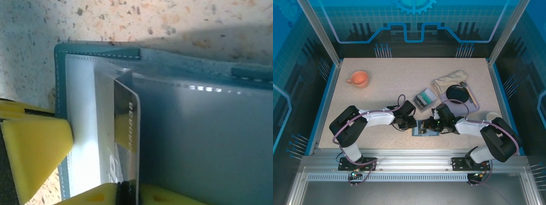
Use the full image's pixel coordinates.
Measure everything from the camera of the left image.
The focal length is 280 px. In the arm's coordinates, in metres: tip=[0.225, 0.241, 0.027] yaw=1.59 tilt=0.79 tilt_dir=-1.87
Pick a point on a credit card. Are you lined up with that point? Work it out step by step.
Credit card: pixel (127, 127)
Going straight down, the gripper lands at: (166, 174)
Gap right in the image ≈ 0.003 m
Gap up in the image ≈ 0.027 m
Image right, in the arm's axes = (cos(yaw), sin(yaw)) = (cos(1.59), sin(1.59)) = (-0.019, 1.000)
Image up, in the arm's axes = (-sin(yaw), cos(yaw)) = (-1.000, -0.019)
Move = gap right × image right + gap up × image up = 0.003 × (-0.019, 1.000) + 0.027 × (-1.000, -0.019) = (-0.027, 0.002) m
Goal = tip + move = (0.225, 0.241) + (-0.027, 0.002) = (0.198, 0.243) m
Distance to move = √((-0.027)² + 0.002²) = 0.027 m
Lined up (within 0.02 m)? 0.027 ≥ 0.02, so no
